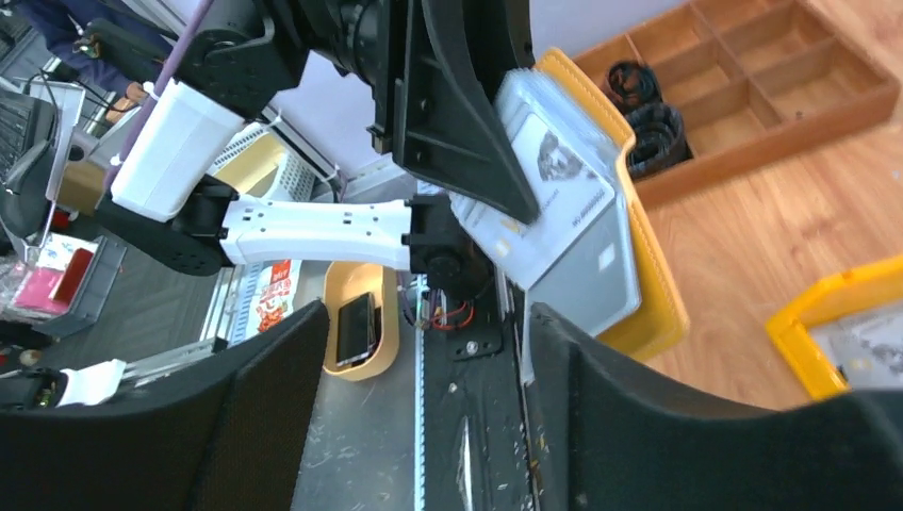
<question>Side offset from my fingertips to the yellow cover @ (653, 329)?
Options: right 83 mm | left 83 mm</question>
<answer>right 83 mm</answer>
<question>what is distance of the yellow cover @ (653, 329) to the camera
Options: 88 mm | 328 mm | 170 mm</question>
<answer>170 mm</answer>
